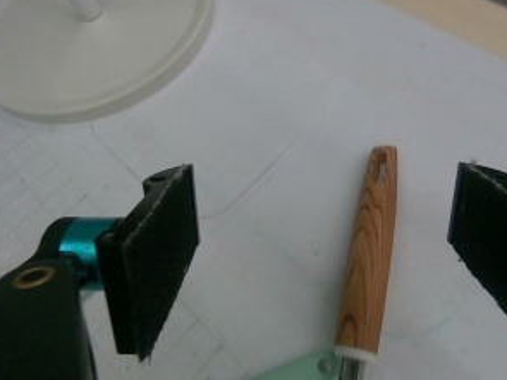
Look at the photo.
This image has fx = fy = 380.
Query: I'm curious how wide the wooden handle @ 372,239 is. [inches]
Result: About 0.8 inches.
